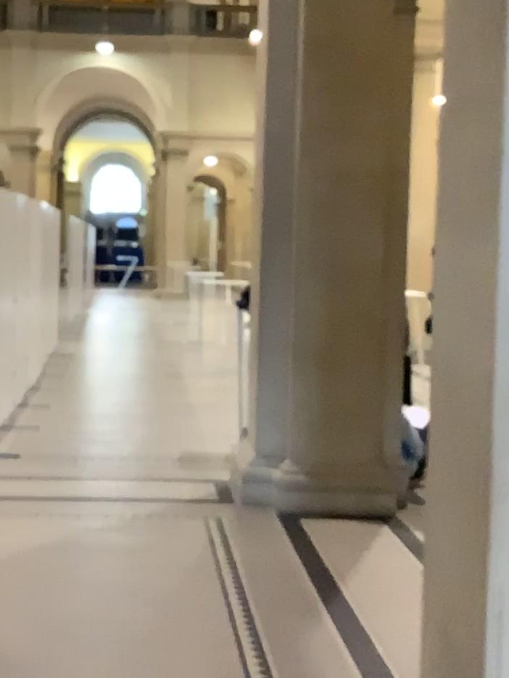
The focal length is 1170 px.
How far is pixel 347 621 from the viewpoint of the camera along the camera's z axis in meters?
4.91

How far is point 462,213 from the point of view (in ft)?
8.82

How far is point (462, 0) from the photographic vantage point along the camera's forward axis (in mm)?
2763

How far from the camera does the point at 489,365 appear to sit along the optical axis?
2.47 m

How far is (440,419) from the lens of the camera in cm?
294

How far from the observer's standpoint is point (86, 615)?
480 centimetres

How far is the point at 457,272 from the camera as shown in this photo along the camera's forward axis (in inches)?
109

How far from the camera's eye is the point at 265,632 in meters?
4.72
